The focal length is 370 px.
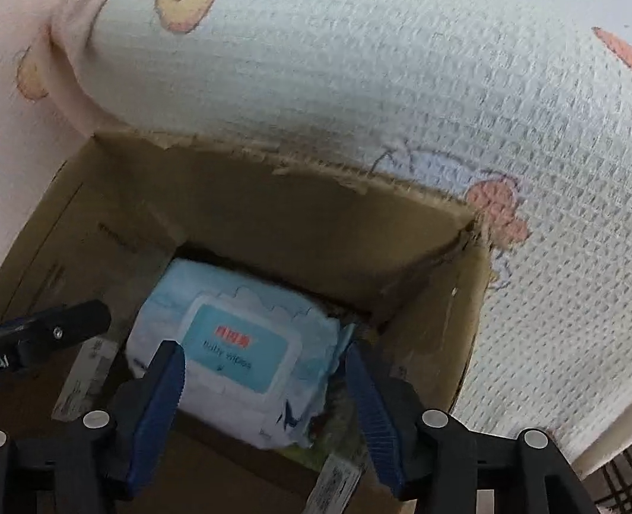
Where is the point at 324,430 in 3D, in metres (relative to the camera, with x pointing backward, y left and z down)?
(-0.240, -0.009, 0.123)

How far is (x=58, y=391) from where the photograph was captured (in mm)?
205

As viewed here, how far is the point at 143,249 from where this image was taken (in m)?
0.255

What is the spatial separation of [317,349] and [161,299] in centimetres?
13.1

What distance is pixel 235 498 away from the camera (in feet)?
0.863

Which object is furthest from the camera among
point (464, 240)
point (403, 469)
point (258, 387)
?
point (258, 387)

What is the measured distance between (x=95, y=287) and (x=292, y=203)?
0.154 m

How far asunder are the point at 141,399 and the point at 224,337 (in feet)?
0.587

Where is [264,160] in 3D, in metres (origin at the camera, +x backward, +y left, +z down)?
(-0.172, 0.024, -0.047)

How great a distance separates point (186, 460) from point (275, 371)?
137 mm

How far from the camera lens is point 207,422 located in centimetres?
24.4

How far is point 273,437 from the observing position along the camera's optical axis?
0.230m

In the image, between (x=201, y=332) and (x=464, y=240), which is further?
(x=201, y=332)

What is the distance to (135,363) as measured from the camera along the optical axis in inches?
10.05

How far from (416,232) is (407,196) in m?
0.023

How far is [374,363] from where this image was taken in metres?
0.110

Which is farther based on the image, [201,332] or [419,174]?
[201,332]

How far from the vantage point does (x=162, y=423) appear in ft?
0.286

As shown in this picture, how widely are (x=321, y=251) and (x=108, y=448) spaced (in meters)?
0.168

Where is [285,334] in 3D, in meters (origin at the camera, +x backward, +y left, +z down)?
(-0.254, 0.021, 0.054)

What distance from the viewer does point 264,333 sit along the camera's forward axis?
256mm

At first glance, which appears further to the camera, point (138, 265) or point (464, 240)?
point (138, 265)

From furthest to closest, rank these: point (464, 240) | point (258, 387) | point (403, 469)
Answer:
1. point (258, 387)
2. point (464, 240)
3. point (403, 469)
